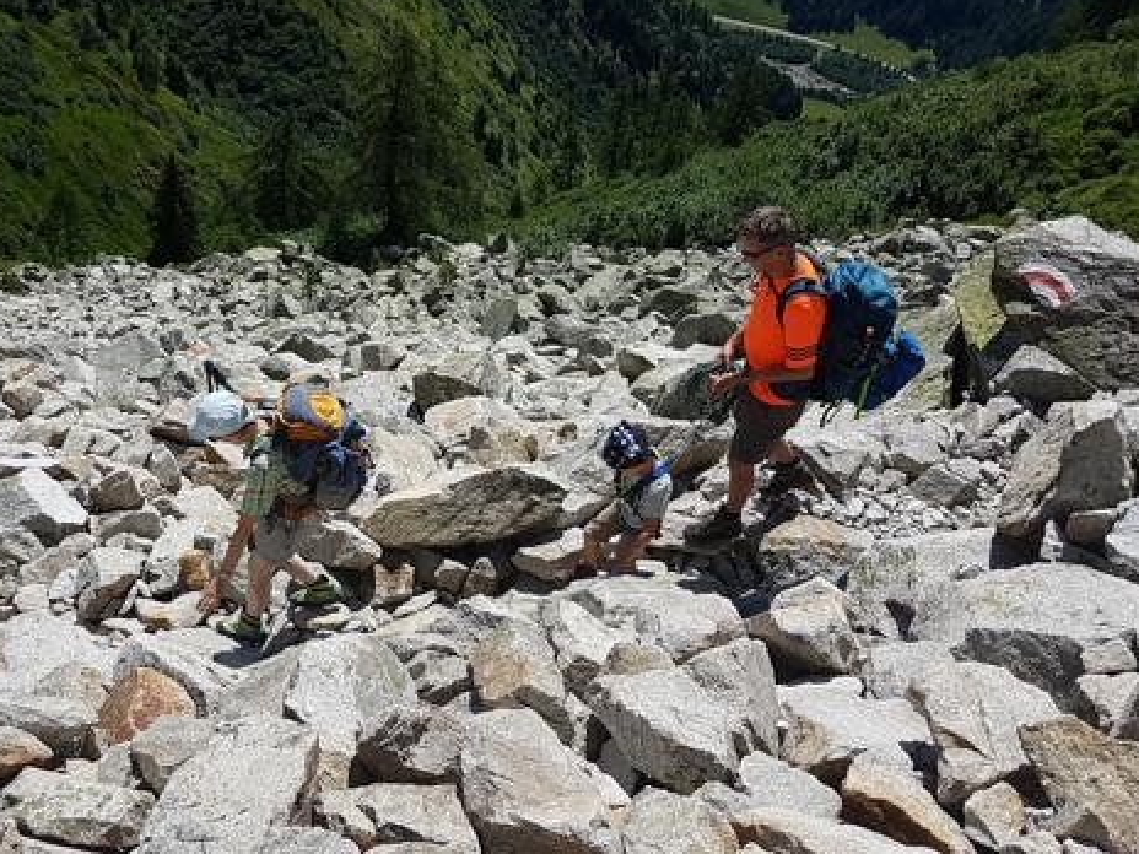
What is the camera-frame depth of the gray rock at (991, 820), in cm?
442.2
